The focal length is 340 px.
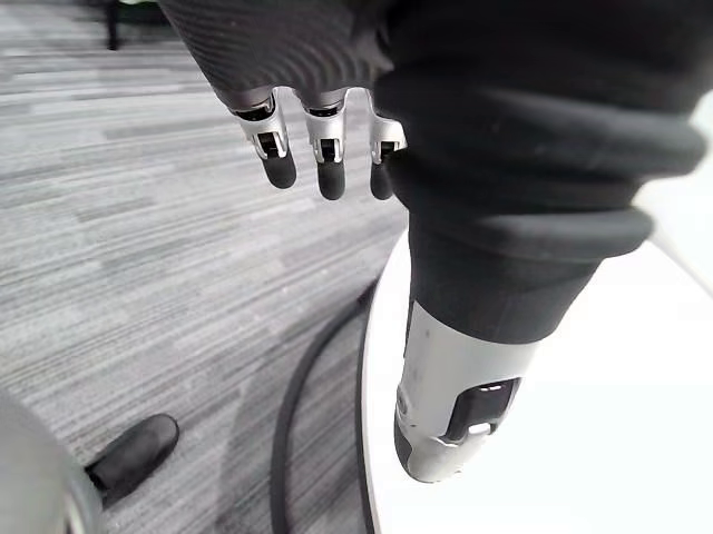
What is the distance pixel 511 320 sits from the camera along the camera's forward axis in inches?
3.10

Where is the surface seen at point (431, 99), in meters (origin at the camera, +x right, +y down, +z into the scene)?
(0.012, -0.032, 0.060)

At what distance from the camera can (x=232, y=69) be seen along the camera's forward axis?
0.289 feet

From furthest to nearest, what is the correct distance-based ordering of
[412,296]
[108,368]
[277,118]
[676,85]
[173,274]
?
[173,274] → [108,368] → [277,118] → [412,296] → [676,85]

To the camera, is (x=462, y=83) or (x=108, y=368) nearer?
(x=462, y=83)

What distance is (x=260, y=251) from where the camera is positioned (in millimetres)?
720

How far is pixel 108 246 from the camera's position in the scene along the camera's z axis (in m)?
0.610

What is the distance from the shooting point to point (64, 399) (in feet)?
1.565

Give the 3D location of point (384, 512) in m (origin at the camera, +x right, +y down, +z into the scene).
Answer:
(0.013, 0.152, 0.218)

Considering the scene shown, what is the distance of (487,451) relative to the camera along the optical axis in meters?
0.268

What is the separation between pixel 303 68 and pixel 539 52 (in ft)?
0.181

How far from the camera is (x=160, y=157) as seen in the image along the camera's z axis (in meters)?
0.755

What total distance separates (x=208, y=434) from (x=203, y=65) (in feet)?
1.827

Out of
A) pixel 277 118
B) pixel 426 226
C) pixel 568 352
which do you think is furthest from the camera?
pixel 568 352

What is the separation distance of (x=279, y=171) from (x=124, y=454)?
486 millimetres

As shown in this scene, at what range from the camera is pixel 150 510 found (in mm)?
454

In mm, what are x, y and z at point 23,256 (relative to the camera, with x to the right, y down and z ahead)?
(-568, -37, 551)

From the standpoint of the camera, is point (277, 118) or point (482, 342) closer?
point (482, 342)

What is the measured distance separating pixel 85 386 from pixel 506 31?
0.652 metres

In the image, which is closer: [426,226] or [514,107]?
[514,107]

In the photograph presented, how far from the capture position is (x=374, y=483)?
22.4cm

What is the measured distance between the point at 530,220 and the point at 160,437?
57.5 centimetres

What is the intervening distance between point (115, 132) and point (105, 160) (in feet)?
0.301
